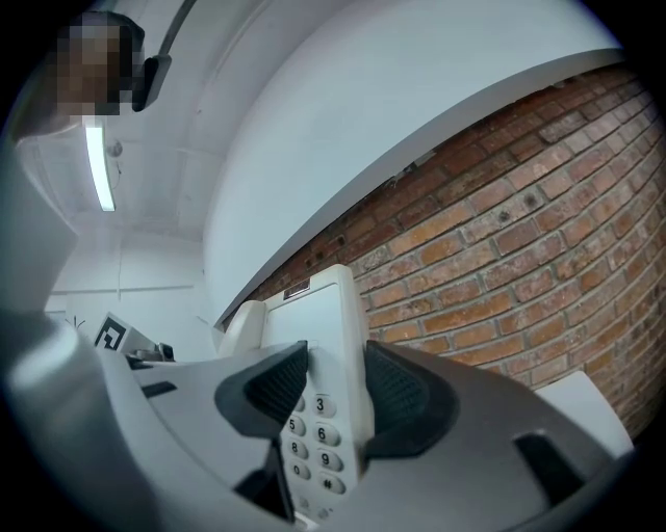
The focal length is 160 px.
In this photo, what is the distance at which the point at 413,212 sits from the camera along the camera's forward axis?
1.310 feet

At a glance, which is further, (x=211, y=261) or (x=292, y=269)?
(x=211, y=261)

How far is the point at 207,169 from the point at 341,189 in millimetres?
2224

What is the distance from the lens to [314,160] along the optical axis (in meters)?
0.443

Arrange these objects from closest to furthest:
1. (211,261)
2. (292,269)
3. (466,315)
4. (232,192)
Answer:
(466,315)
(292,269)
(232,192)
(211,261)

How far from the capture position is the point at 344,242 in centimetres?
55.4

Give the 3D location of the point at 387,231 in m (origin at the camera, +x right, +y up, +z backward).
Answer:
(0.157, 0.100, -0.452)

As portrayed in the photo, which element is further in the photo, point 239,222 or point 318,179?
point 239,222

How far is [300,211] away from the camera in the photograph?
0.487 metres

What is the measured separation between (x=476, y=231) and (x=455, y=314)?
21.1cm

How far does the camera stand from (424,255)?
386mm

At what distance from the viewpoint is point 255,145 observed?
0.801 m

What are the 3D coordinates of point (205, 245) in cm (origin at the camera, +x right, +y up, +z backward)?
(-205.7, 30.1, -207.8)

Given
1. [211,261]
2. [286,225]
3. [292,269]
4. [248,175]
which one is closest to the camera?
[286,225]

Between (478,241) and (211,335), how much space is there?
2.965m

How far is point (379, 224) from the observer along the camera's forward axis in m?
0.468

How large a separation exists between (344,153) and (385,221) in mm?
228

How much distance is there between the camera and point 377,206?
47.0 centimetres

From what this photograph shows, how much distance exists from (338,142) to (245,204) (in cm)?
71.1

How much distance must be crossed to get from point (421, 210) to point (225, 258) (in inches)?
53.74

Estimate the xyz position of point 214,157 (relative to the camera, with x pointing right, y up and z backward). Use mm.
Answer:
(-1451, 1297, -1403)

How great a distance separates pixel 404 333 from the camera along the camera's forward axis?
41.5 centimetres

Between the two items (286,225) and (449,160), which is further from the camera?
(286,225)
